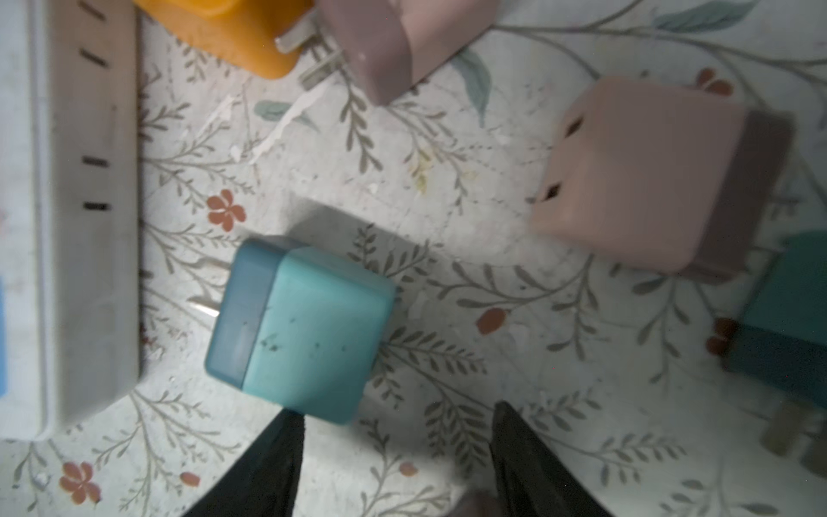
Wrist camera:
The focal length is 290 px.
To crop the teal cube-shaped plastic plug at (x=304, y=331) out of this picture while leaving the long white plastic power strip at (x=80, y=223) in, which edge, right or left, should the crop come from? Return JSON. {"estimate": "right"}
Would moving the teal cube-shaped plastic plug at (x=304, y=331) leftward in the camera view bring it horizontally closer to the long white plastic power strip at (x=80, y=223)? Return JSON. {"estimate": "yes"}
